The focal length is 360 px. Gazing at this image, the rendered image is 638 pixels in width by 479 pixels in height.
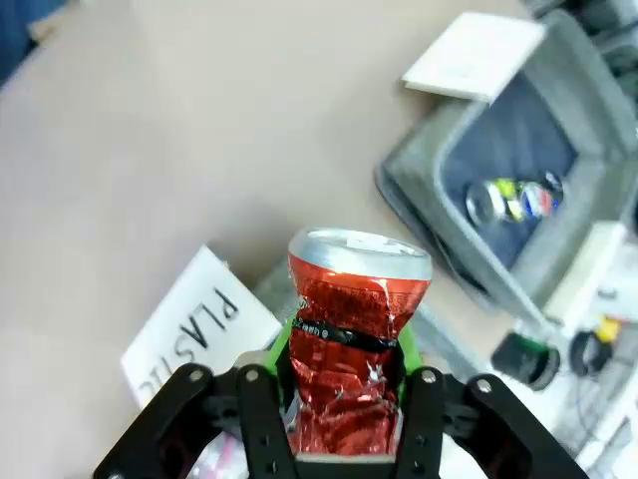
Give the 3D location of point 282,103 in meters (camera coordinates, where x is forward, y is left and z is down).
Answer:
(0.312, 0.033, -0.129)

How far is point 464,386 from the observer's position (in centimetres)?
10.8

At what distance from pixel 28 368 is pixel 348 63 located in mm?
445

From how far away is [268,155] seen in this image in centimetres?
31.2

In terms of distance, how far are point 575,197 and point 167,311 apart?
0.469 meters

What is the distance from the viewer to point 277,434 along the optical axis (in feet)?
0.271

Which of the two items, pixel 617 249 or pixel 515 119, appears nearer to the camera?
pixel 515 119

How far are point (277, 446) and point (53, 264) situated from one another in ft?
0.994

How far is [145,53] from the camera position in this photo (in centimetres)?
27.8

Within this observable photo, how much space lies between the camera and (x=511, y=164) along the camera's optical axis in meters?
0.368

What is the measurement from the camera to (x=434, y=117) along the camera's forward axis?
0.304m

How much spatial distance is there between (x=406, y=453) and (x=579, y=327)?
26.90 inches

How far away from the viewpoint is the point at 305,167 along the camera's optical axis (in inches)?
12.62

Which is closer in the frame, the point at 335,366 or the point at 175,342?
the point at 335,366

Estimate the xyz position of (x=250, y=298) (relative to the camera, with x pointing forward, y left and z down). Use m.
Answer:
(0.231, 0.044, 0.035)

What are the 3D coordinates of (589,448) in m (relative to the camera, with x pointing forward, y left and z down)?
(0.544, -0.601, 0.452)

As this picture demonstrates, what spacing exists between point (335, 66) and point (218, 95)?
4.52 inches

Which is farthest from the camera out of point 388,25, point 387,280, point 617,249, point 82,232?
point 617,249

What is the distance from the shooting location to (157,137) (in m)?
0.287

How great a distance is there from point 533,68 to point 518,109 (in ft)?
0.203

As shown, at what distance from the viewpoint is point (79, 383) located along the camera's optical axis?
27.9cm

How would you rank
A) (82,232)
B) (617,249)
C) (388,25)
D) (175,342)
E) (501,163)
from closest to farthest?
(175,342), (82,232), (388,25), (501,163), (617,249)
